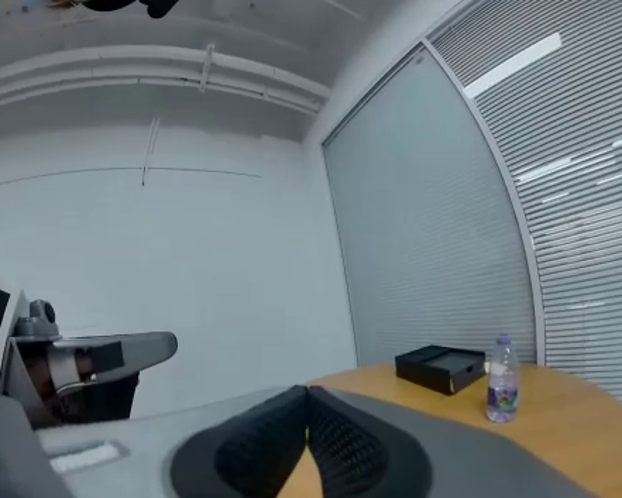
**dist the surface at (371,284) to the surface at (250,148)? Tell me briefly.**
distance from the surface at (371,284) to the surface at (250,148) is roughly 151.8 cm

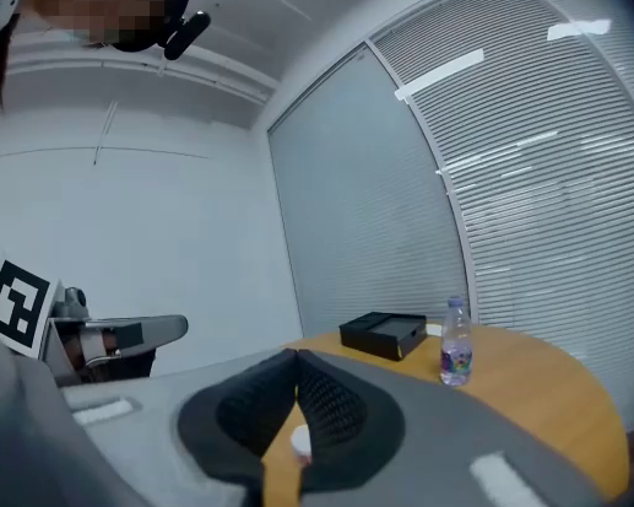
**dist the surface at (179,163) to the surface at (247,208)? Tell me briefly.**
distance from the surface at (179,163) to the surface at (247,208) is roughly 66.3 cm

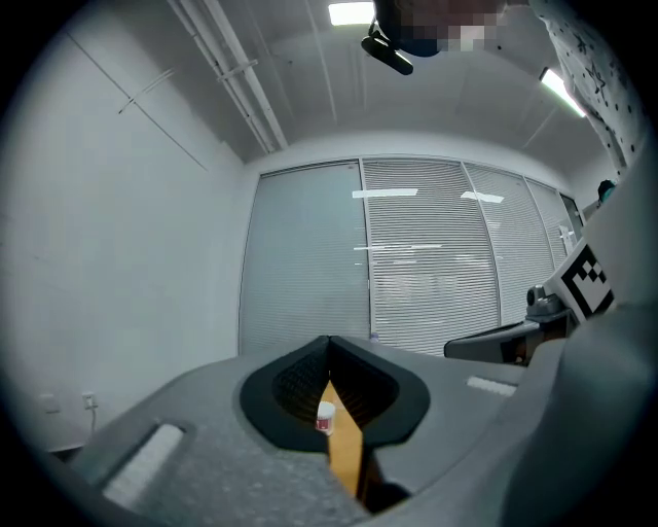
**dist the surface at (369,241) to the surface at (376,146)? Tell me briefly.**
distance from the surface at (369,241) to the surface at (376,146) is roughly 111.0 cm

